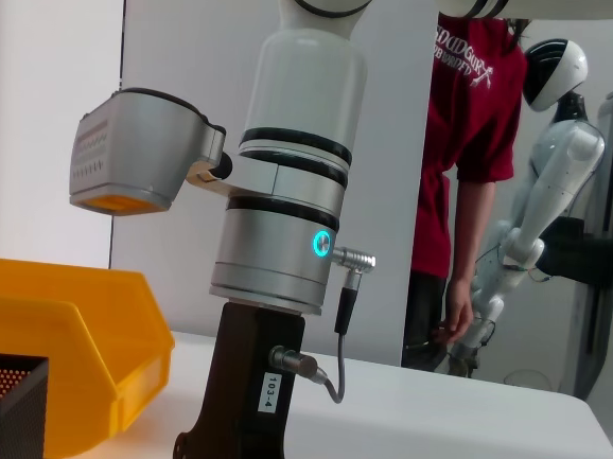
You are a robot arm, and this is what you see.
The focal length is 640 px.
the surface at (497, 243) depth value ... 211.3 centimetres.
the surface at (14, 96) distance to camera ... 65.8 centimetres.
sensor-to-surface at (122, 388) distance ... 45.5 centimetres.
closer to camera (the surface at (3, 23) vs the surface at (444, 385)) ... The surface at (3, 23).
